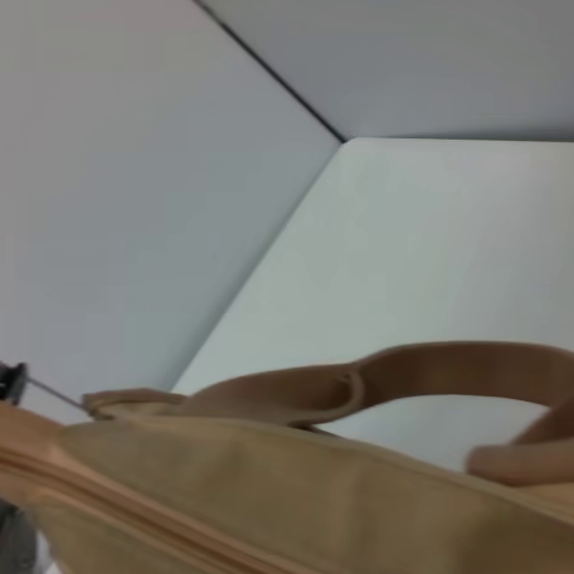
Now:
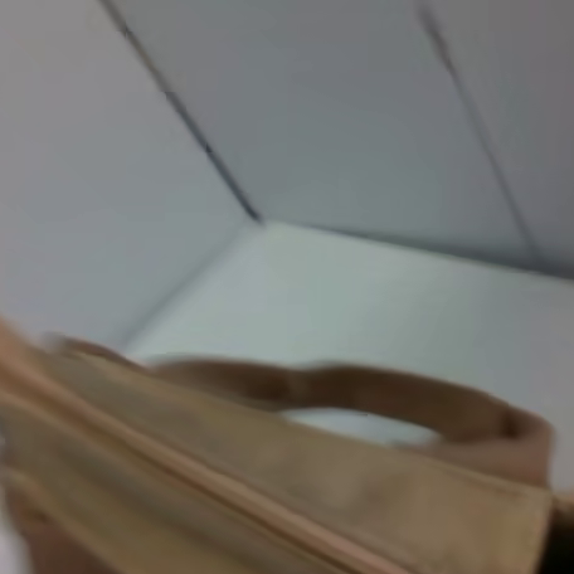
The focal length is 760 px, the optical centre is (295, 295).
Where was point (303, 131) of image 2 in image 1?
[371, 37]
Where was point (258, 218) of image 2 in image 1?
[346, 139]
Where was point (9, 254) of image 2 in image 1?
[104, 236]
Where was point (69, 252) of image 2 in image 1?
[161, 220]
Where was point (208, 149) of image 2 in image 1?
[276, 77]
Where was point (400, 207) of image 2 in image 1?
[497, 98]
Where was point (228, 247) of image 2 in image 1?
[319, 176]
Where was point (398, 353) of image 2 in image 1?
[523, 267]
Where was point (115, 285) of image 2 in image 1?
[213, 242]
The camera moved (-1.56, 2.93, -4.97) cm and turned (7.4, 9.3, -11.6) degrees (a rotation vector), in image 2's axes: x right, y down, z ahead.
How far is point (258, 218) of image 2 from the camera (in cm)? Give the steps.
In image 1: (346, 139)
Lens distortion: small
Corrected for the turn = (346, 139) rotated by (-7.4, -9.3, 11.6) degrees = (243, 240)
Shift in y = 240 - 218 = 22 px
Pixels from centre = 240 - 295 = -55 px
Depth = (focal length * move down - pixels from centre * move ahead) / shift = (760 * 2.93 - (-55) * (-4.97)) / 22 = (2226.8 - 273.35) / 22 = 1953.45 / 22 = 88.8 cm
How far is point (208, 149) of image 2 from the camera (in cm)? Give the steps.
In image 1: (276, 77)
Lens distortion: small
Corrected for the turn = (276, 77) rotated by (-7.4, -9.3, 11.6) degrees = (188, 166)
Shift in x = 188 - 208 = -20 px
Pixels from centre = 188 - 295 = -107 px
Depth = (focal length * move right - pixels from centre * move ahead) / shift = (760 * (-1.56) - (-107) * (-4.97)) / (-20) = (-1185.6 - 531.79) / (-20) = -1717.39 / (-20) = 85.9 cm
